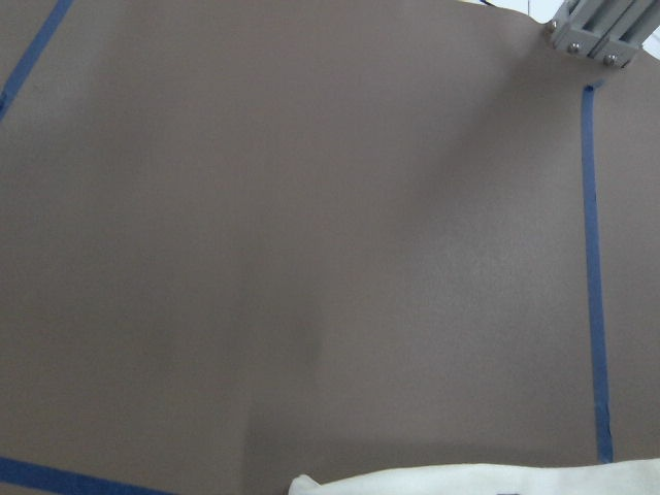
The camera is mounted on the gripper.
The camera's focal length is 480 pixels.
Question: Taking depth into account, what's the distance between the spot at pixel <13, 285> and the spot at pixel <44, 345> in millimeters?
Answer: 40 millimetres

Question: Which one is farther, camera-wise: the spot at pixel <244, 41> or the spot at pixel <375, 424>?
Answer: The spot at pixel <244, 41>

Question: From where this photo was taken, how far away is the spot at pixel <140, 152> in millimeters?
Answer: 303 millimetres

